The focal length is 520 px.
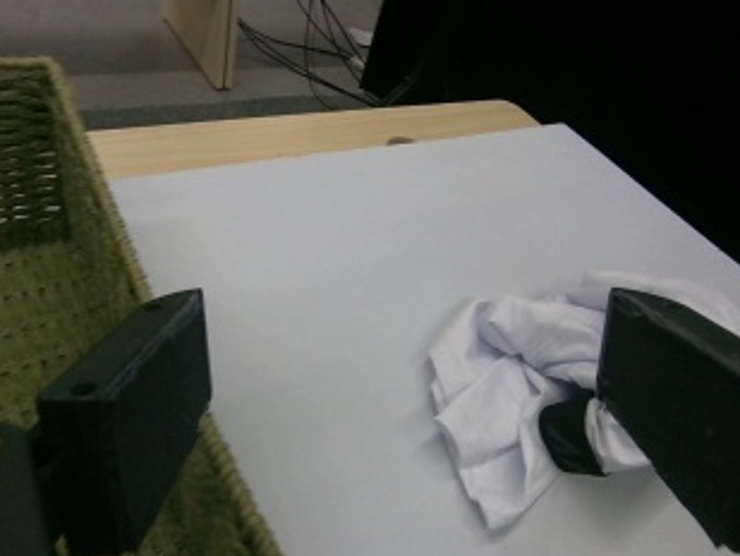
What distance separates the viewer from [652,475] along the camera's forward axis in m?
0.347

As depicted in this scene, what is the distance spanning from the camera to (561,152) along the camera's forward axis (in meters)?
0.645

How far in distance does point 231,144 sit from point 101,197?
12.17 inches

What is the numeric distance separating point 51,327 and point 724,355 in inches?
12.83

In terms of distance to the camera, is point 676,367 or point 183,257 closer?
point 676,367

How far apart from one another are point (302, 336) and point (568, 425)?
0.175m

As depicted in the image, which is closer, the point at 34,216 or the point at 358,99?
the point at 34,216

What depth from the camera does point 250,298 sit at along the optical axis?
14.09 inches

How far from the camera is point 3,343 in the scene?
11.20 inches

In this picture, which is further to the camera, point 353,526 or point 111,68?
point 111,68

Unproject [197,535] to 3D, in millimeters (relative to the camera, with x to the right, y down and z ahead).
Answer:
(-70, 104, 207)

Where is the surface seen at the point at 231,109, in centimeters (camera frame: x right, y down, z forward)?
(-46.6, -56.6, 172.7)

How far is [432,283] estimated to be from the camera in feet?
1.368

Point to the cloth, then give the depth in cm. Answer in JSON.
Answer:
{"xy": [508, 353], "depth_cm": 36.1}

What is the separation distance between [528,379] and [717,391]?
29.1cm

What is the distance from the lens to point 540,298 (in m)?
0.441

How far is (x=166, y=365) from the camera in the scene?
0.259 feet

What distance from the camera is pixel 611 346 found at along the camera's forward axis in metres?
0.098
